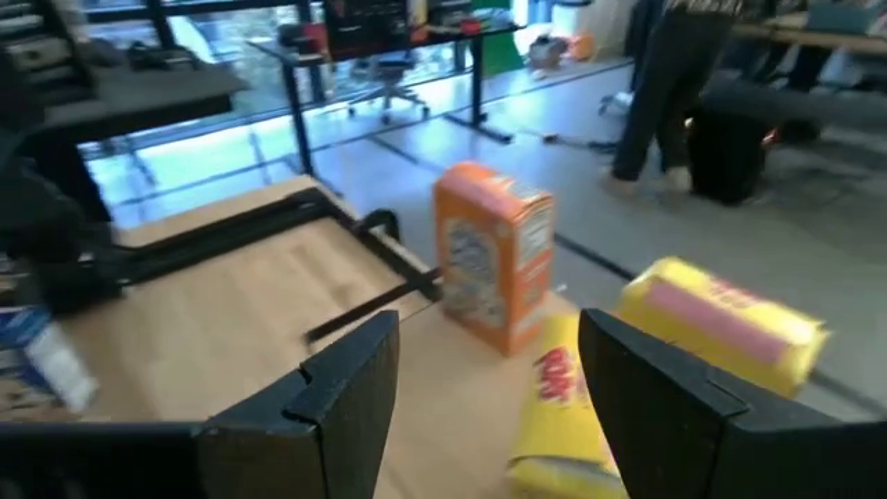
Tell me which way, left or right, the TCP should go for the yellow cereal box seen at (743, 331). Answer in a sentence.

The lateral correction needed for the yellow cereal box seen at (743, 331) is to the right.

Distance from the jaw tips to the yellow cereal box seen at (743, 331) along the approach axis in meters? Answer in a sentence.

Along where the gripper points, the separation between its tips and the yellow cereal box seen at (743, 331) is 0.061 meters.

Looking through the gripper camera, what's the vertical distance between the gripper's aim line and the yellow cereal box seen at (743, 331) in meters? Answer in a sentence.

To bring the jaws onto the yellow cereal box seen at (743, 331) vertically in the wrist view, the gripper should travel 0.038 meters down.

